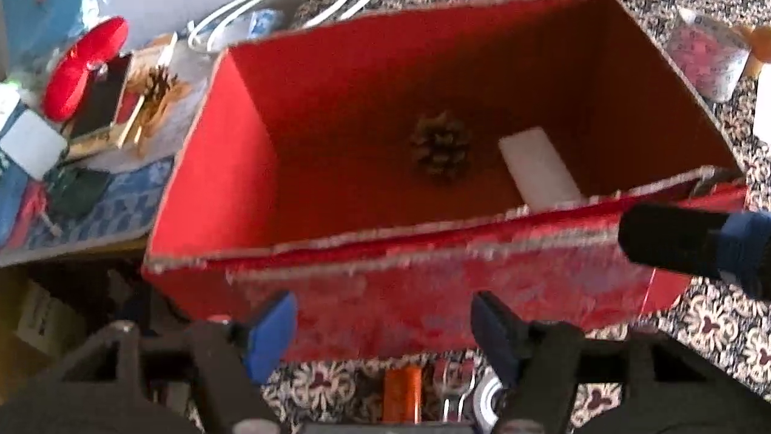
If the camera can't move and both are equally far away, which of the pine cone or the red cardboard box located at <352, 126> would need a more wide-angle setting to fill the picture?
the red cardboard box
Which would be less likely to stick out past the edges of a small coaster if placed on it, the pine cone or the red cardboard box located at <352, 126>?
the pine cone
